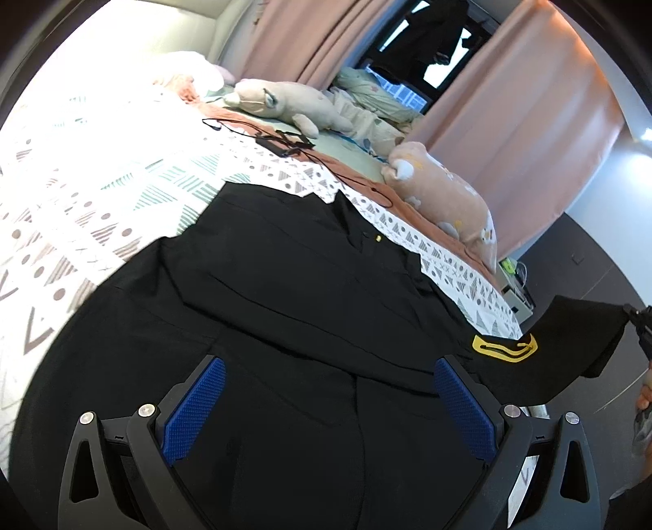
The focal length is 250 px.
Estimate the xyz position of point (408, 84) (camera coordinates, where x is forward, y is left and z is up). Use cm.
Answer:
(159.4, -71.2, 173.8)

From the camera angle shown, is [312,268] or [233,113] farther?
[233,113]

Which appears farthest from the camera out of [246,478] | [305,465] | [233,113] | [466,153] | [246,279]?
[466,153]

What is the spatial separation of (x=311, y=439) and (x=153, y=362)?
0.146m

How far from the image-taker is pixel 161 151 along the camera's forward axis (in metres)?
0.360

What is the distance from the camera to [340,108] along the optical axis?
1.209m

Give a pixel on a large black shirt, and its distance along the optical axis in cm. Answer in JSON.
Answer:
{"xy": [293, 285], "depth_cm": 29.3}

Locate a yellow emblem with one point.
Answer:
(503, 350)

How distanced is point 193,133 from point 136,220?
34.9cm

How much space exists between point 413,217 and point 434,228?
0.456ft

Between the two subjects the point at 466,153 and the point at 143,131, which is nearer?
the point at 143,131

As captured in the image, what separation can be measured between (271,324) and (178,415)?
0.180m

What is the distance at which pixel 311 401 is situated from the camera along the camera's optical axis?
0.687 ft

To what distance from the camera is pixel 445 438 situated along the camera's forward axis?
248mm

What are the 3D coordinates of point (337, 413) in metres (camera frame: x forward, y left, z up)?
(0.213, -0.009, -0.122)

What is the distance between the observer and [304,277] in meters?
0.312

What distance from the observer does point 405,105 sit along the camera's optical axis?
4.342 ft

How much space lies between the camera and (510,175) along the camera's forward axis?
3.894 feet

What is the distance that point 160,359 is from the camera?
0.537 feet
